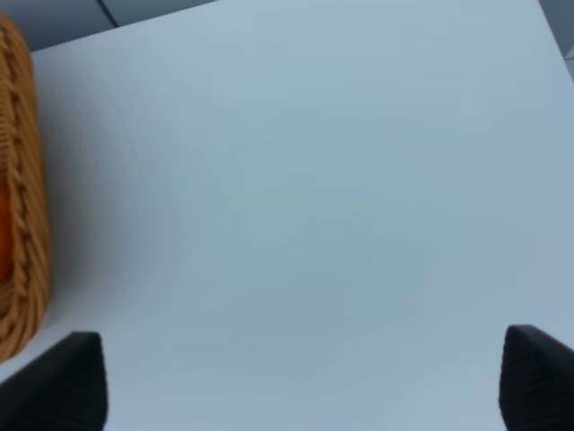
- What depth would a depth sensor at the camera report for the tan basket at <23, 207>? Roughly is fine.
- 284 millimetres
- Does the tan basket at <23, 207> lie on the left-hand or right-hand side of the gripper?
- left
